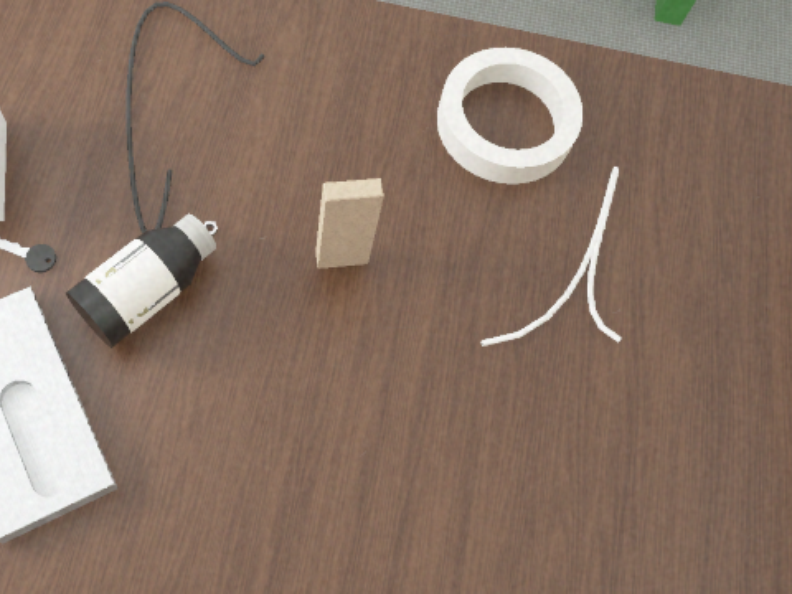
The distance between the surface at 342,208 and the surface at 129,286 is 14.4 cm.
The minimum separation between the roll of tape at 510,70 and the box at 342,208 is 10.1 cm.
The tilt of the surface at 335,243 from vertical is 0 degrees.
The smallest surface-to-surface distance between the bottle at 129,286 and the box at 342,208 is 6.9 cm.
